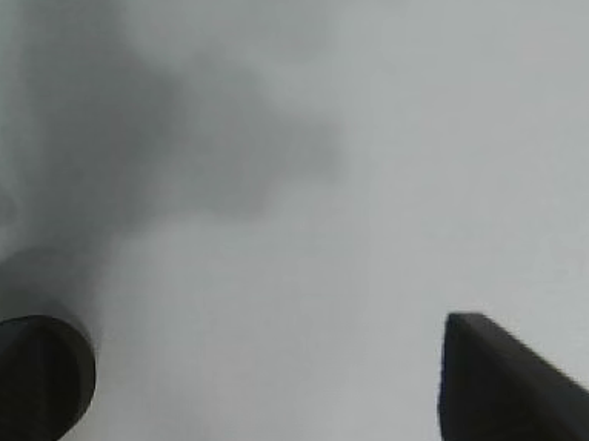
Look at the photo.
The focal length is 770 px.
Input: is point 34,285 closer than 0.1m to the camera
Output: no
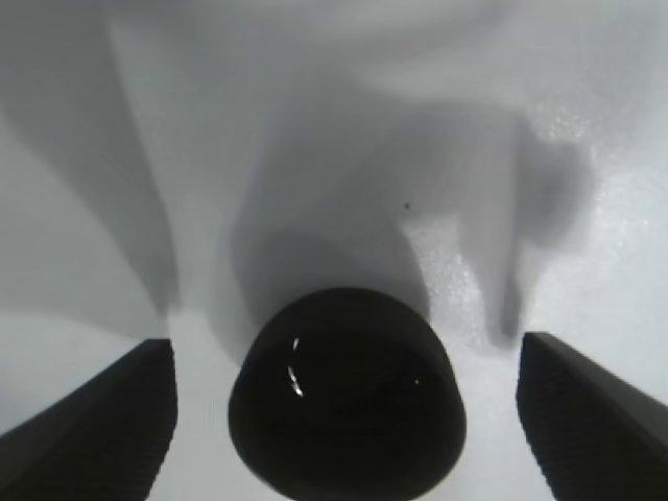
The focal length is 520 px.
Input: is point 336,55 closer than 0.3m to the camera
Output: yes
